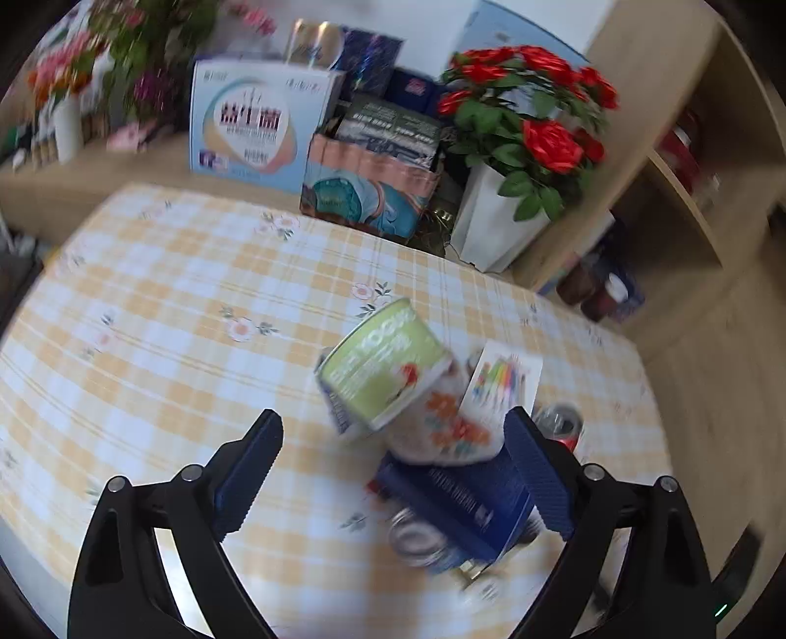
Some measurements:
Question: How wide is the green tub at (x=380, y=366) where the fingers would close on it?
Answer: Approx. 7.2 cm.

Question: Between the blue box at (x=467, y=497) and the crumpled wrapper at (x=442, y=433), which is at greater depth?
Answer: The crumpled wrapper.

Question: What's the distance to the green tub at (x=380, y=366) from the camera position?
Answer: Approx. 17.1 cm.

